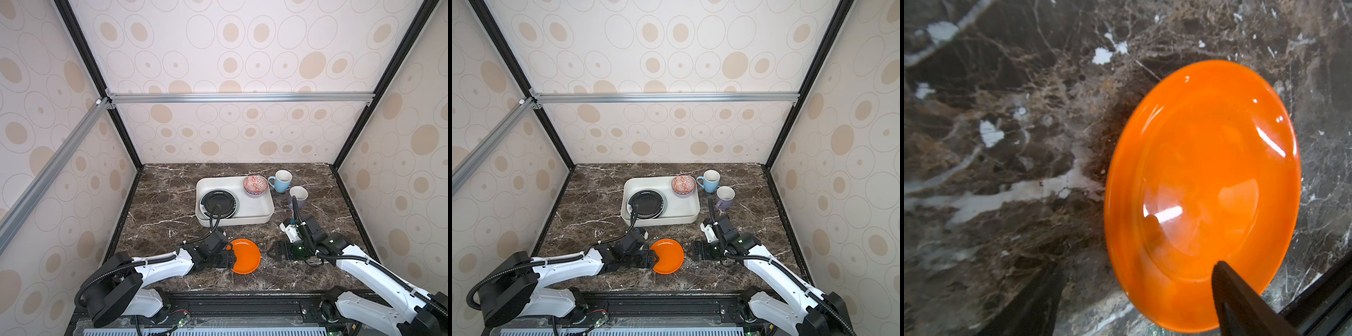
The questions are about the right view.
Q1. How far is the orange plate at [1202, 183] from the end effector fingertips? A rough figure will do.
A1. 3 inches.

